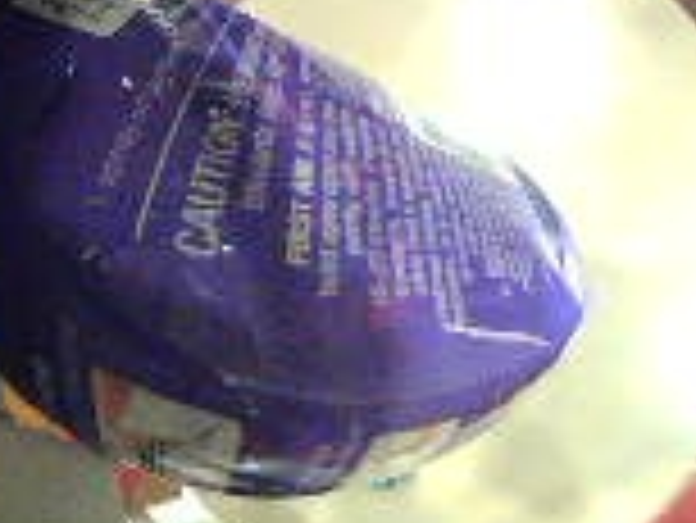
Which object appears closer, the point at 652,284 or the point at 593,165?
the point at 652,284

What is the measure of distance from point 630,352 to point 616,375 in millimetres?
21

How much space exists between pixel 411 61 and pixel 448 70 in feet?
0.165

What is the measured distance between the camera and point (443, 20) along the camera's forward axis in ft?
1.065

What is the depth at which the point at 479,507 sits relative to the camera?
0.815ft

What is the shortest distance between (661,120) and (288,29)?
0.537 metres

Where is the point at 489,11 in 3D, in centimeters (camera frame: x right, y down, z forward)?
(13.5, -27.7, 29.3)

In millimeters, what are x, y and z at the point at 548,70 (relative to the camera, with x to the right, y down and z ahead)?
(176, -180, 248)

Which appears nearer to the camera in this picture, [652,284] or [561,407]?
[652,284]

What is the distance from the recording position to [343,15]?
421mm

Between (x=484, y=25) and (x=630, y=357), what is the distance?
35.9 cm

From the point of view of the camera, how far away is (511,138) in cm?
26.4

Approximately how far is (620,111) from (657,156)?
5.3cm

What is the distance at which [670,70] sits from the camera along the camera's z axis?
0.175 metres

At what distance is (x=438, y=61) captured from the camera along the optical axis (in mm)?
319

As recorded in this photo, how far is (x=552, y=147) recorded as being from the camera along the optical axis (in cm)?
24.1

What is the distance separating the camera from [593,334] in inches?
8.28

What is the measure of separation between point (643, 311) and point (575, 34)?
0.274 metres

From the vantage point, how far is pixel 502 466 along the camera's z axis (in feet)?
0.789

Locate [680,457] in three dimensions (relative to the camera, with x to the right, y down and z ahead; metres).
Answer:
(0.226, 0.167, 0.158)
